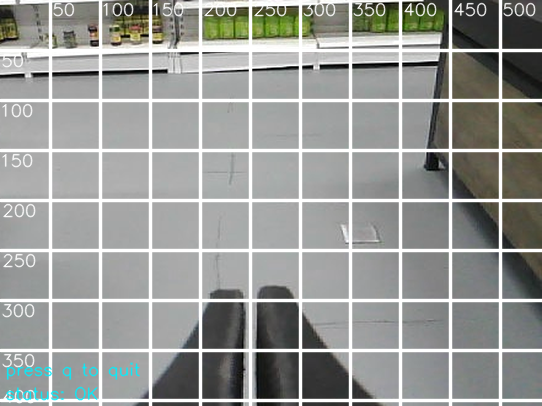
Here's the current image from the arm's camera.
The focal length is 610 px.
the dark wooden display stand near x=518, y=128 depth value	1.67 metres
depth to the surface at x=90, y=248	1.98 metres
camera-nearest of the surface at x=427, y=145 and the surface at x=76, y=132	the surface at x=427, y=145
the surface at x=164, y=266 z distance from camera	1.88 metres
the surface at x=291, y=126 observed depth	2.99 metres
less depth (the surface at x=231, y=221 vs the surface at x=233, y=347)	the surface at x=233, y=347
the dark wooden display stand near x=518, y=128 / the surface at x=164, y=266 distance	1.09 metres
